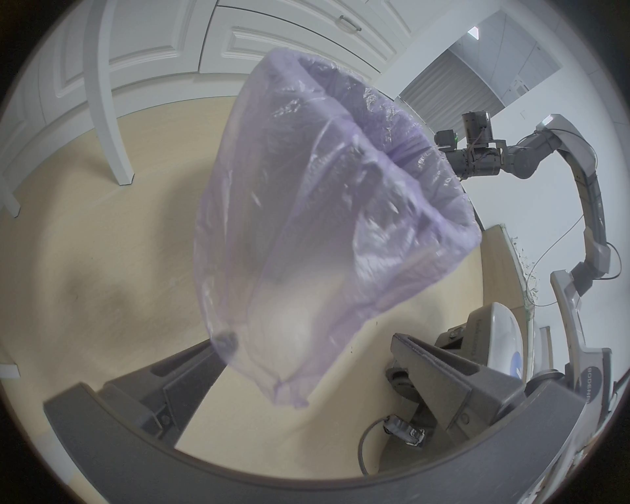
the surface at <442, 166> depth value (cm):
17.2
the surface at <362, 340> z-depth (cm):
30.0
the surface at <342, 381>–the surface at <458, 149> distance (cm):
49.3
